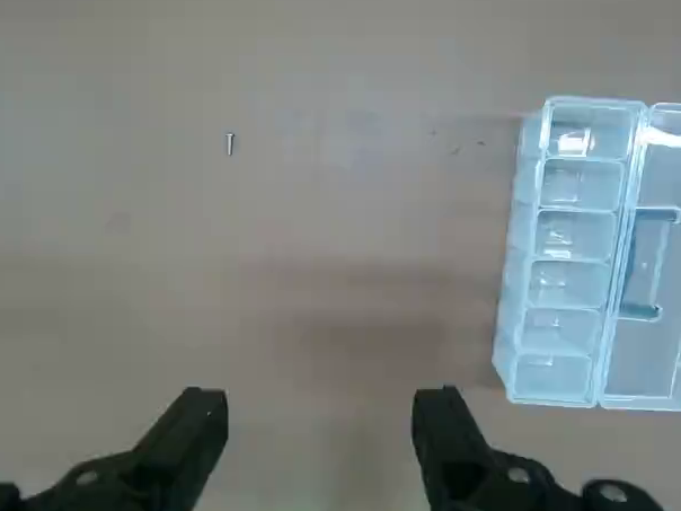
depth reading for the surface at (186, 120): 57.9 cm
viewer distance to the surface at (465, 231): 58.6 cm
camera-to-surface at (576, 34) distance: 53.8 cm
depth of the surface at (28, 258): 62.5 cm
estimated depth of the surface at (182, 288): 62.0 cm
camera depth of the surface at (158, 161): 59.1 cm
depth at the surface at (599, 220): 52.0 cm
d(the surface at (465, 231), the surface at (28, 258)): 61.4 cm
